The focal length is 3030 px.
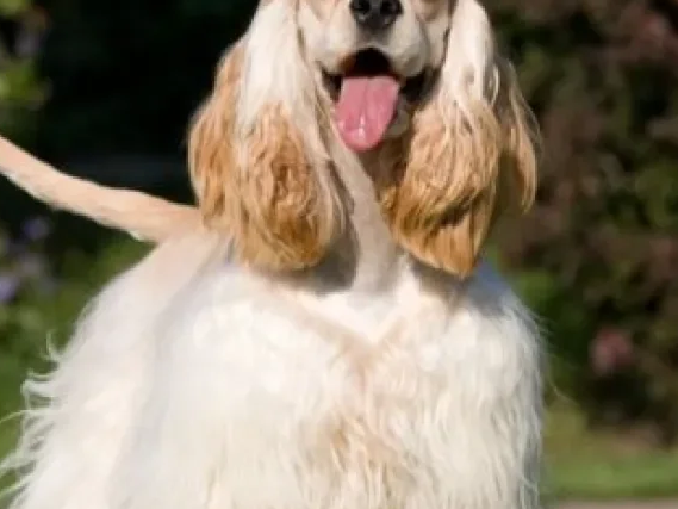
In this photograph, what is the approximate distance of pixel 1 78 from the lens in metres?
14.8

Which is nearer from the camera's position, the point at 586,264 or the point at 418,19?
the point at 418,19

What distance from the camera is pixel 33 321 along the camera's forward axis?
50.5ft

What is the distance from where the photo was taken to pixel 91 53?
1843cm

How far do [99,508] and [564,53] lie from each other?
7927mm

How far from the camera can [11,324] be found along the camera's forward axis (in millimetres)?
15398

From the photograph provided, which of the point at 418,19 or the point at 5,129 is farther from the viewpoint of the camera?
the point at 5,129

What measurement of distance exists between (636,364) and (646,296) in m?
0.36

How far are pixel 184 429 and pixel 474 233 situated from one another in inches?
28.8

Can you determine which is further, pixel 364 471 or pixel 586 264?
pixel 586 264

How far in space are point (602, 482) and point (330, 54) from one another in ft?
24.2

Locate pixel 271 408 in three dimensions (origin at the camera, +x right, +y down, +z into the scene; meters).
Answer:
(-0.14, 0.31, 6.13)

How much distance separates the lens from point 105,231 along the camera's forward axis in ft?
55.6

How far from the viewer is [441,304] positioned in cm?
633

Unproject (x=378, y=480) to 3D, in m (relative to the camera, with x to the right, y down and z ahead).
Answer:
(0.08, 0.46, 6.17)

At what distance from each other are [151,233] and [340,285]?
44.9 inches

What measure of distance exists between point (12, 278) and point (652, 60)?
3548 mm

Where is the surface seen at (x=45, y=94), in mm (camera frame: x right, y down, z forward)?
(-1504, -819, 15551)

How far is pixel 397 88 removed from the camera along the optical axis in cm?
635

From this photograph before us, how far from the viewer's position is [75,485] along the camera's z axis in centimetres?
687

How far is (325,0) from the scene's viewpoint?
20.8 ft
